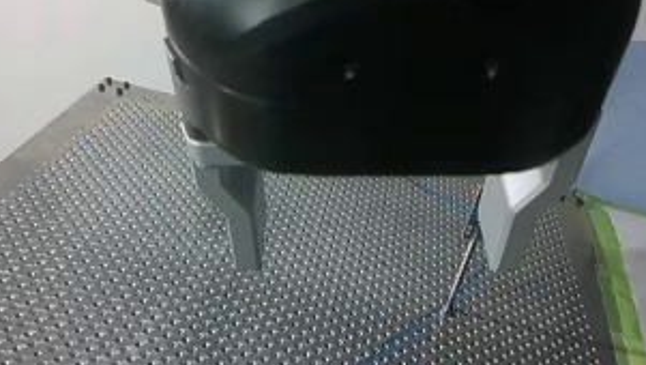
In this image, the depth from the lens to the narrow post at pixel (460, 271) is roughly 0.727 meters.
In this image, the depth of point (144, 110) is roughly 1.053 meters.
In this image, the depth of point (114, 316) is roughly 0.651 meters.
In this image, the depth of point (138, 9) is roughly 1.538 meters.
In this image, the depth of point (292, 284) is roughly 0.746 meters.
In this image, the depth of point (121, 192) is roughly 0.842 meters.
